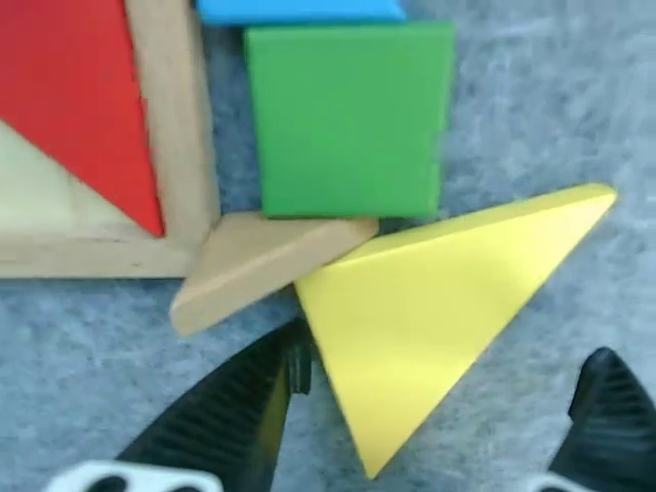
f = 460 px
The distance from the camera to pixel (517, 238) is 9cm.
As far as I can tell, the yellow triangle at (442, 298) is 10cm from the camera.
From the lens, pixel (47, 202) is about 10cm away.
As far as I can tell, pixel (475, 44) is 9cm from the camera.
The camera is separated from pixel (584, 178) by 10cm.
